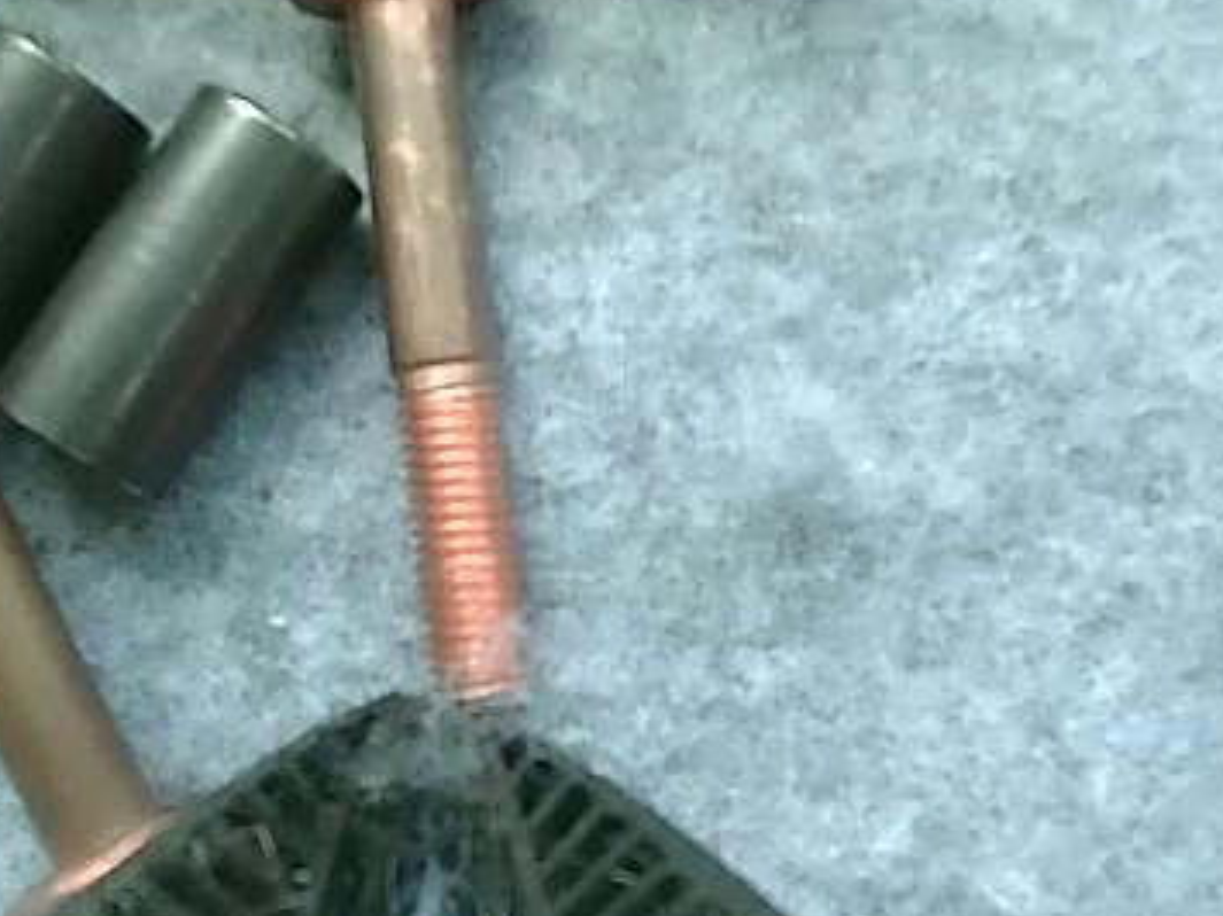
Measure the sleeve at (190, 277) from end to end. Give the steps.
Actual span ≈ 3.4 cm
Edge pixels: (67, 455), (291, 133)
Span in pixels = sqrt((291 - 67)^2 + (455 - 133)^2) = 392 px
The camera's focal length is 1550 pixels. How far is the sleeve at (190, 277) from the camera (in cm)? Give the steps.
Distance = focal length * actual span / span in pixels = 1550 * 3.4 / 392 = 13.4 cm
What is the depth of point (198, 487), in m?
0.147
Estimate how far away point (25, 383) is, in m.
0.137
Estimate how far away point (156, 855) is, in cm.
10.4
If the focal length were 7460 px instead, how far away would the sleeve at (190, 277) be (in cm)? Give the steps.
Distance = focal length * actual span / span in pixels = 7460 * 3.4 / 392 = 64.7 cm
